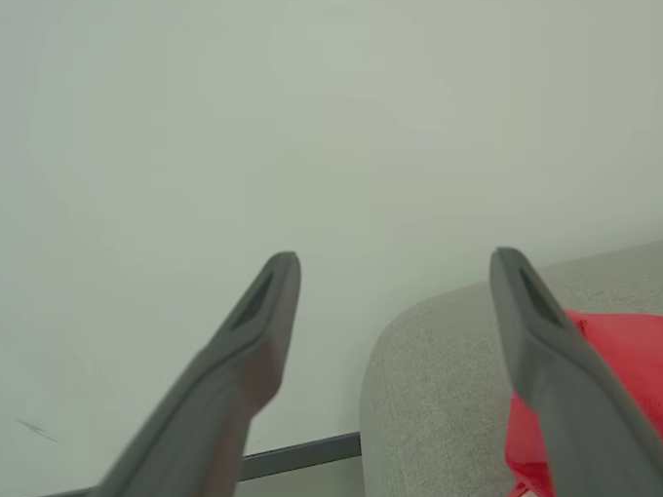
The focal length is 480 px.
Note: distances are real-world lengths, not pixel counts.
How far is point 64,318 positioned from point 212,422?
60.8 centimetres

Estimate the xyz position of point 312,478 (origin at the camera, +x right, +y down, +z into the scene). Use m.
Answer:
(-0.026, 0.338, 0.712)

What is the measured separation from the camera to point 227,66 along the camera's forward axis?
46.9 centimetres

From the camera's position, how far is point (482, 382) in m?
0.325

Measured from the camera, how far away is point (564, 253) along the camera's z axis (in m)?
0.558

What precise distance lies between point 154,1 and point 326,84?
0.170 metres

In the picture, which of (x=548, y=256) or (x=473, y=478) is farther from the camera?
(x=548, y=256)

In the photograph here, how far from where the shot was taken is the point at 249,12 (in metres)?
0.448

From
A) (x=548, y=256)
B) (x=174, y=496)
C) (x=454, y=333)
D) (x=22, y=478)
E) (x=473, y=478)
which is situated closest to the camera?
(x=174, y=496)

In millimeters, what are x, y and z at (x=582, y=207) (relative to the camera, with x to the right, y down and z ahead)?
(290, -49, 531)

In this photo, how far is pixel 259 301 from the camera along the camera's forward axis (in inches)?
3.70

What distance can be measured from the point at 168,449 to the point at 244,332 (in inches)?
0.92

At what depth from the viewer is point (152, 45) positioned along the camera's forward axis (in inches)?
18.15

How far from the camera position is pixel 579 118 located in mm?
485

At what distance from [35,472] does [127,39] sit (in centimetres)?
62.9

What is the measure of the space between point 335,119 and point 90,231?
0.295m

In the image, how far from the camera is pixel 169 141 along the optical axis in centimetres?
50.2

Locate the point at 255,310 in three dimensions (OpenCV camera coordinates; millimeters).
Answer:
(-14, 11, 92)

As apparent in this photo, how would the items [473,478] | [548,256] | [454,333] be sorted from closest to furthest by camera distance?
[473,478], [454,333], [548,256]

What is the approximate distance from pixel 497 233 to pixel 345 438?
1.219ft

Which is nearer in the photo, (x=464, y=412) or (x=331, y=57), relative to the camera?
(x=464, y=412)

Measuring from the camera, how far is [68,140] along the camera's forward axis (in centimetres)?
50.0

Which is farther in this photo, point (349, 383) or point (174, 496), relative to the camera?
point (349, 383)
